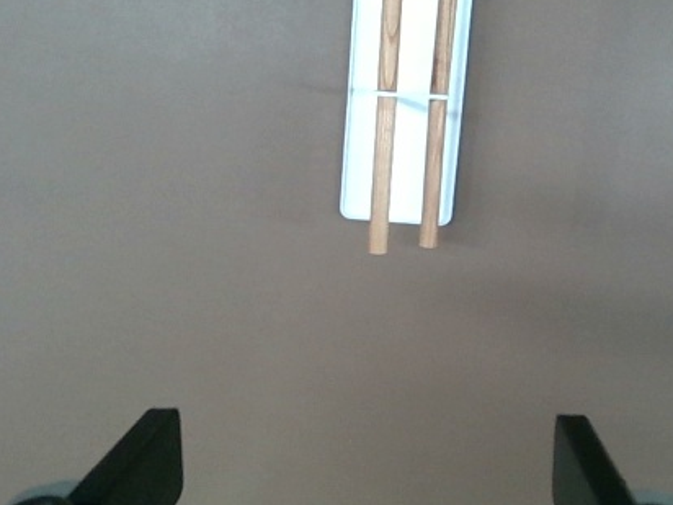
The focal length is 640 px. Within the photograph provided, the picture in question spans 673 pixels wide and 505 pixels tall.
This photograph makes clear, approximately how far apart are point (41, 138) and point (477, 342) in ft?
1.51

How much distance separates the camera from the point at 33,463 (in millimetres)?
701

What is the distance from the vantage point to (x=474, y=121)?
0.58 m

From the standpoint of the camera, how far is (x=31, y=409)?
687mm

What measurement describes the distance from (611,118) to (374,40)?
0.23 meters

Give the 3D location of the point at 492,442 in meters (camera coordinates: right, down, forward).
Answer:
(0.162, 0.195, 0.652)

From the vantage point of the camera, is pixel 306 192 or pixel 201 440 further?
pixel 201 440

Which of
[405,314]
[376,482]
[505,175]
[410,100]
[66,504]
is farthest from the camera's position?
[376,482]

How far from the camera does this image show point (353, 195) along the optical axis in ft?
1.92

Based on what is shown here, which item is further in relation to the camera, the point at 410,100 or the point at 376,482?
the point at 376,482

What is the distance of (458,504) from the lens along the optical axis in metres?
0.67

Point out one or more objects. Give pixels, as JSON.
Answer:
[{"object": "white tray", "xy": [407, 90]}]

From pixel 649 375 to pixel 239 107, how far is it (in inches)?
19.05

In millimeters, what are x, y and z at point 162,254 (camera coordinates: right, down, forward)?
(-166, 1, 635)

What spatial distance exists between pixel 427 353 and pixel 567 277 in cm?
15.9

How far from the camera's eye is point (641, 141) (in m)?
0.56

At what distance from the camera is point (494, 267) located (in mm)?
608

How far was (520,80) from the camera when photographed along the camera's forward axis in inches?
22.14
